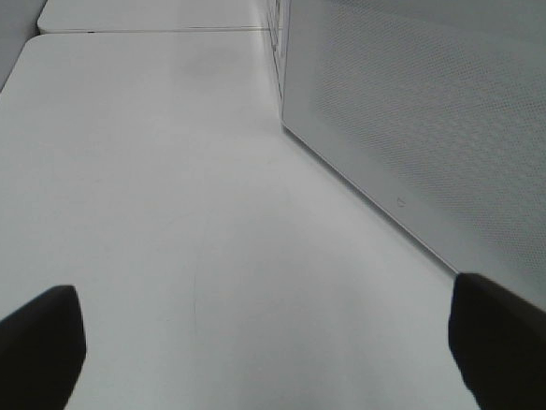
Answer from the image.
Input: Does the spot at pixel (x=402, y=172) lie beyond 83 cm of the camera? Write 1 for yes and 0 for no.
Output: 0
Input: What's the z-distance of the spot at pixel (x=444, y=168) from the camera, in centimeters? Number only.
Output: 37.1
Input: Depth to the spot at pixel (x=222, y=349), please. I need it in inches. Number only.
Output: 14.6
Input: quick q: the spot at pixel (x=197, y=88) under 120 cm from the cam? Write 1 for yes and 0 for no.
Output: 1
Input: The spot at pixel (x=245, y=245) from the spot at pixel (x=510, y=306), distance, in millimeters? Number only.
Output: 346
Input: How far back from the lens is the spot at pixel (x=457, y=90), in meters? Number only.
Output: 0.328
